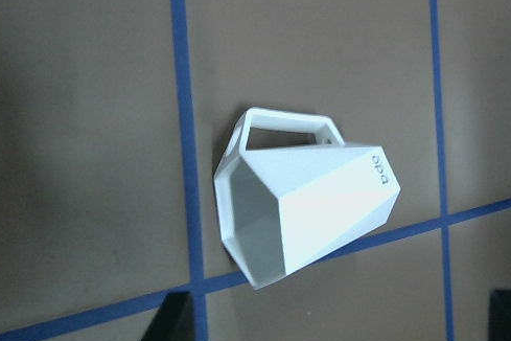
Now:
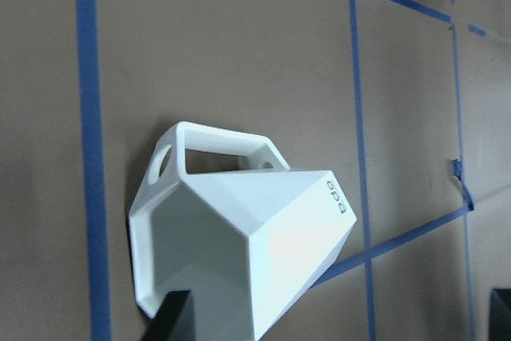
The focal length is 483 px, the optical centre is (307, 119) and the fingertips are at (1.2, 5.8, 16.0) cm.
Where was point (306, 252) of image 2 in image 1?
[340, 214]
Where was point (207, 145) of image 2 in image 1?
[274, 126]
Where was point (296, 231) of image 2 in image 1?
[329, 197]
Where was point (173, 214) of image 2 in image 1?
[243, 179]
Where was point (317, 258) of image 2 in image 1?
[352, 219]
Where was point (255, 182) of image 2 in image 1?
[301, 156]
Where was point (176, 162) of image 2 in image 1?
[240, 141]
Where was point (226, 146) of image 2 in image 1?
[291, 126]
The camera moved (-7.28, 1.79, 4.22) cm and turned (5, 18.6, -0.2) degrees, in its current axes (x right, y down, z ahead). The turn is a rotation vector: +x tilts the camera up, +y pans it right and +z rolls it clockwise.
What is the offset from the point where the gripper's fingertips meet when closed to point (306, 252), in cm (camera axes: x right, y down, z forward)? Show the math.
Same point in image 1: (340, 214)
Lens distortion: small
Without the rotation = (340, 214) rotated by (-5, -18.6, 0.2) degrees = (179, 263)
Shift in x = 179 - 306 = -127 px
Pixels from centre = 179 - 307 = -128 px
Depth = (focal length * move right - pixels from centre * move ahead) / shift = (483 * (-7.28) - (-128) * 4.22) / (-127) = (-3516.24 - (-540.16)) / (-127) = -2976.08 / (-127) = 23.4 cm
Right of the camera = (x - centre x) * depth / focal length = (306 - 307) * 23.4 / 483 = 0.0 cm
Down from the camera = (y - centre y) * depth / focal length = (252 - 119) * 23.4 / 483 = 6.4 cm
From the fingertips = (right, down, depth) - fingertips = (0.0, 6.4, 23.4) - (1.2, 5.8, 16.0) = (-1.2, 0.6, 7.4) cm
Would the fingertips close on that exact spot? no
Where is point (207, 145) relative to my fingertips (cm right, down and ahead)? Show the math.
Same point in image 1: (274, 126)
Lens distortion: small
Without the rotation = (274, 126) rotated by (-5, -18.6, 0.2) degrees = (106, 171)
Shift in x = 106 - 207 = -101 px
Pixels from centre = 106 - 307 = -201 px
Depth = (focal length * move right - pixels from centre * move ahead) / shift = (483 * (-7.28) - (-201) * 4.22) / (-101) = (-3516.24 - (-848.22)) / (-101) = -2668.02 / (-101) = 26.4 cm
Right of the camera = (x - centre x) * depth / focal length = (207 - 307) * 26.4 / 483 = -5.5 cm
Down from the camera = (y - centre y) * depth / focal length = (145 - 119) * 26.4 / 483 = 1.4 cm
From the fingertips = (right, down, depth) - fingertips = (-5.5, 1.4, 26.4) - (1.2, 5.8, 16.0) = (-6.7, -4.4, 10.4) cm
Would the fingertips close on that exact spot? no
